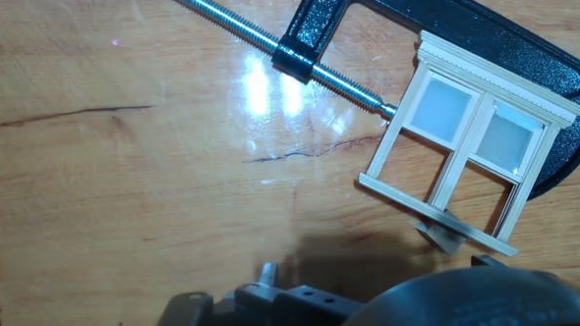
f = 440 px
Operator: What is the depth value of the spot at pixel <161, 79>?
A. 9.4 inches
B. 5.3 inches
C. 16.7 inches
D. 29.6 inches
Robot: C. 16.7 inches
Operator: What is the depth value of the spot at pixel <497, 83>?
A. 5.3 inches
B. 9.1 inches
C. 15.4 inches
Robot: C. 15.4 inches
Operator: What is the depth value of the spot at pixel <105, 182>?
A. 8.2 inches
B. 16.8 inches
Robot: B. 16.8 inches
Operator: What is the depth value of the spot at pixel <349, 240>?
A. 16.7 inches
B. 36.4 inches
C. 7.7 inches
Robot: A. 16.7 inches
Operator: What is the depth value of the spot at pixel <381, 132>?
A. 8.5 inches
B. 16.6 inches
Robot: B. 16.6 inches
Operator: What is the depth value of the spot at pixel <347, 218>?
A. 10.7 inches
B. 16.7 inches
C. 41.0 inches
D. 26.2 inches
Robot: B. 16.7 inches
